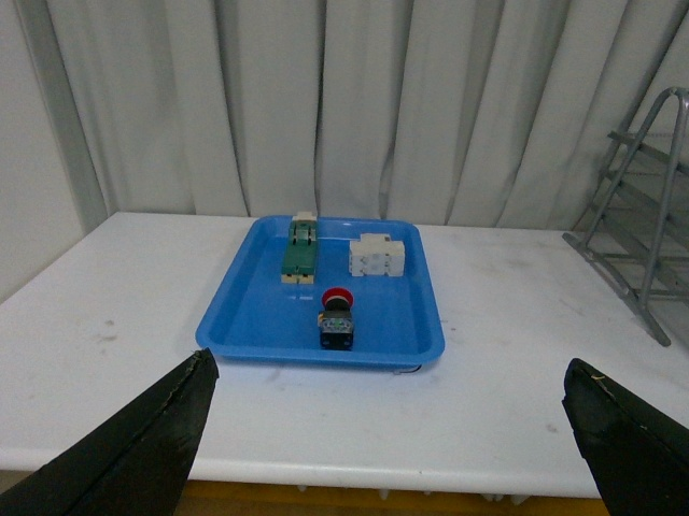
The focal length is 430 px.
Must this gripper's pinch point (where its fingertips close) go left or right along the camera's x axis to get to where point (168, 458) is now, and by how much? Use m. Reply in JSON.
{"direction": "left", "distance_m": 0.042}

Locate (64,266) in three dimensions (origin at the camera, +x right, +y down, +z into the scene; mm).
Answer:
(-406, 2, 618)

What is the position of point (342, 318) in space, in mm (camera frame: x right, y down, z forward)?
(-2, 60, 475)

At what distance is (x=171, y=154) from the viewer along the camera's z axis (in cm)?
69.7

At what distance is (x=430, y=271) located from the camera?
2.053 ft

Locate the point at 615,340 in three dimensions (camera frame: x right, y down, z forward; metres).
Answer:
(0.322, 0.090, 0.506)

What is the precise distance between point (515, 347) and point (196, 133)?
0.55 meters

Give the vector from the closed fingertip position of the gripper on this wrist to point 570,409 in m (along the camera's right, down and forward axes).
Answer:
(0.042, 0.012, -0.005)

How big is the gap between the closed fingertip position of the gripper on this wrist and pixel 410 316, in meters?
0.44

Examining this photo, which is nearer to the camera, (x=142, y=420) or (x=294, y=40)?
(x=142, y=420)

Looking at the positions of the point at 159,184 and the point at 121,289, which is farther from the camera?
the point at 159,184

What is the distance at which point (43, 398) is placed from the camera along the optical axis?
41.4 centimetres

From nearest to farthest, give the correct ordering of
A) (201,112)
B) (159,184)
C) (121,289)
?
(121,289) → (201,112) → (159,184)

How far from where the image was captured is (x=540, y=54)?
58.4 cm

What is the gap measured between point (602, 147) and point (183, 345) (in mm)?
653

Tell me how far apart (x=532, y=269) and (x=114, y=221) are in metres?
0.69

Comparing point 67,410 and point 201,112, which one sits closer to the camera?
point 67,410

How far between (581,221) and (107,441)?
79.3 centimetres

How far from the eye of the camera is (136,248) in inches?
26.04

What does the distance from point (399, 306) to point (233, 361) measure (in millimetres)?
217

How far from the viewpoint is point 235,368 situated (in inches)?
17.88

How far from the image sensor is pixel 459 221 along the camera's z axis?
73.7 centimetres

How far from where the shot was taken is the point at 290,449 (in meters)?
0.37

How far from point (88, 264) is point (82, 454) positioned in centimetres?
64.7

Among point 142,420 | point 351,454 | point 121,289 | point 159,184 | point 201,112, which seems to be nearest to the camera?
point 142,420

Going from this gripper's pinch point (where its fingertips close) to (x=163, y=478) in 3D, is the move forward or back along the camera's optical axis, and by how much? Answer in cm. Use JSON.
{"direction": "back", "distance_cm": 2.3}

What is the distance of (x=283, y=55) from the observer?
0.59 metres
